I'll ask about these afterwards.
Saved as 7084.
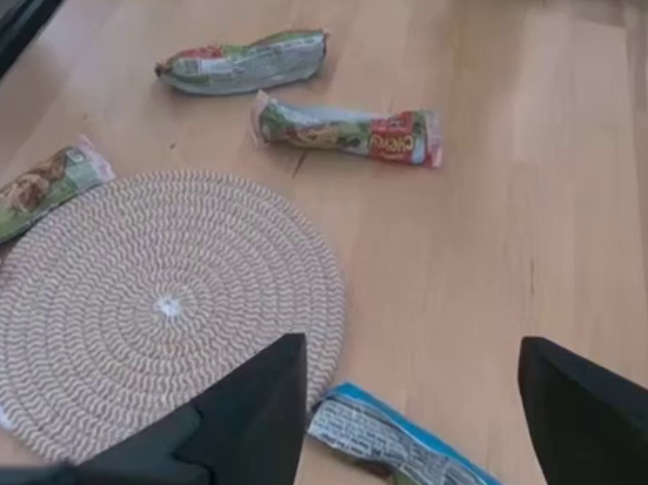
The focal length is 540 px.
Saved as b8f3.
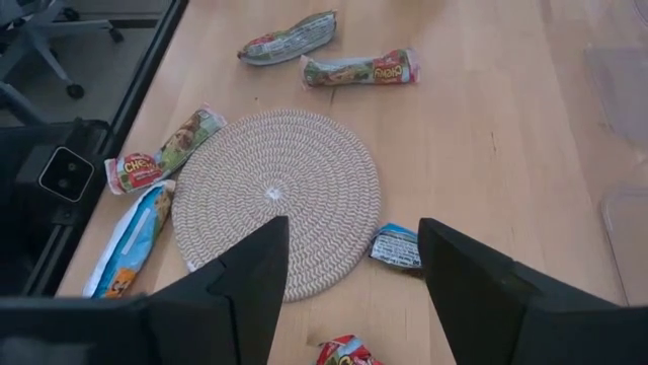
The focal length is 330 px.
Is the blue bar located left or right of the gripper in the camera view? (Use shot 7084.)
right
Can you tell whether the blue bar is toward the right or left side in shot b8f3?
left
